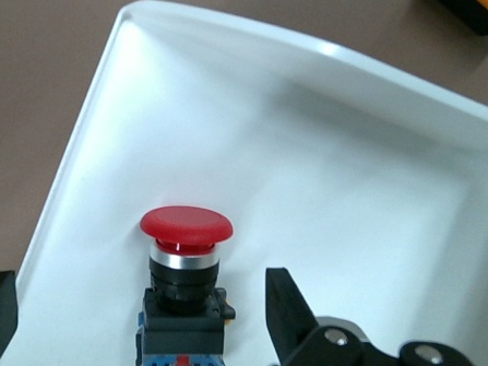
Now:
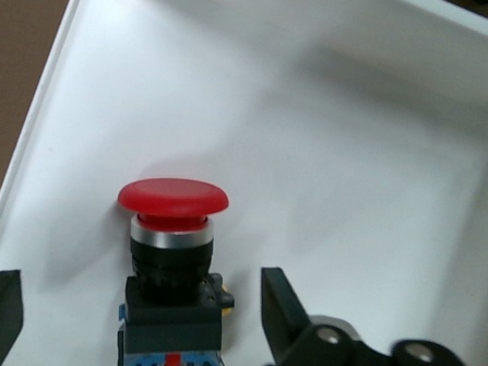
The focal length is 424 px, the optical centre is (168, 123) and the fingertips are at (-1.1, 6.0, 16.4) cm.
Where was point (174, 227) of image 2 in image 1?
[186, 252]
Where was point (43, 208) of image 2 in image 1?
[75, 228]
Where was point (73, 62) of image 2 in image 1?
[104, 106]
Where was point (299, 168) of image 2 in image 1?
[297, 198]
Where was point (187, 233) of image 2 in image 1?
[197, 256]
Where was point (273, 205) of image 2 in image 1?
[273, 228]
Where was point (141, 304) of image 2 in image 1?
[158, 314]
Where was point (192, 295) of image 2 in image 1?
[200, 308]
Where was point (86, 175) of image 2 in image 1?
[113, 202]
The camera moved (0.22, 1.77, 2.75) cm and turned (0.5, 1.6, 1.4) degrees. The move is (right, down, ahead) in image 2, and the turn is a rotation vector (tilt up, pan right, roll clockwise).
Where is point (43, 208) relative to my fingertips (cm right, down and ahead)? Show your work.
Match in image 1: (75, 228)
Lens distortion: small
Without the rotation = (75, 228) rotated by (-0.5, -1.6, -1.4) degrees = (65, 235)
Disparity in y = 235 − 208 = 27 px
Pixels from centre = 235 − 123 = 112 px
Depth = (focal length × move down − pixels from centre × move ahead) ÷ disparity = (424 × 1.77 − 112 × 2.75) ÷ 27 = (750.48 − 308) ÷ 27 = 442.48 ÷ 27 = 16.4 cm
Right of the camera = (x − centre x) × depth ÷ focal length = (43 − 168) × 16.4 ÷ 424 = -4.8 cm
Down from the camera = (y − centre y) × depth ÷ focal length = (208 − 123) × 16.4 ÷ 424 = 3.3 cm
Offset = (right, down, depth) − fingertips = (-4.8, 3.3, 16.4) − (-1.1, 6.0, 16.4) = (-3.7, -2.7, 0.0) cm
Is that point where the fingertips would close? no
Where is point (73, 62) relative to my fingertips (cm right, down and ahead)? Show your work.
Match in image 1: (104, 106)
Lens distortion: small
Without the rotation = (104, 106) rotated by (-0.5, -1.6, -1.4) degrees = (92, 111)
Disparity in y = 111 − 62 = 49 px
Pixels from centre = 111 − 123 = -12 px
Depth = (focal length × move down − pixels from centre × move ahead) ÷ disparity = (424 × 1.77 − (-12) × 2.75) ÷ 49 = (750.48 − (-33)) ÷ 49 = 783.48 ÷ 49 = 16.0 cm
Right of the camera = (x − centre x) × depth ÷ focal length = (73 − 168) × 16.0 ÷ 424 = -3.6 cm
Down from the camera = (y − centre y) × depth ÷ focal length = (62 − 123) × 16.0 ÷ 424 = -2.3 cm
Offset = (right, down, depth) − fingertips = (-3.6, -2.3, 16.0) − (-1.1, 6.0, 16.4) = (-2.5, -8.3, -0.4) cm
Is that point where the fingertips would close? no
